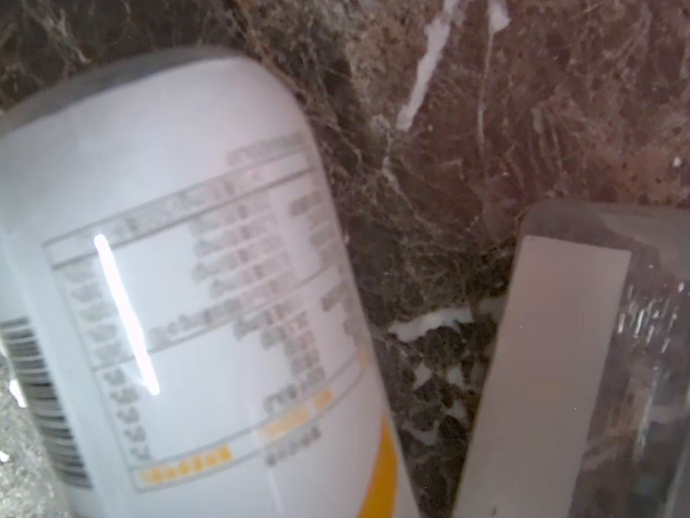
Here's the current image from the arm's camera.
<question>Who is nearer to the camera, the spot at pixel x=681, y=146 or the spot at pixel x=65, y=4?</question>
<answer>The spot at pixel x=65, y=4</answer>
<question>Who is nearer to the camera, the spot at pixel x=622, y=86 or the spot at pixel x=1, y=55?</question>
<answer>The spot at pixel x=1, y=55</answer>
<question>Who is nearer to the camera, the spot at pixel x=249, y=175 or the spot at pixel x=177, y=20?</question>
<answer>The spot at pixel x=249, y=175</answer>
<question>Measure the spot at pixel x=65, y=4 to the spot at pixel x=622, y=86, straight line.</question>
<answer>16.3 cm</answer>
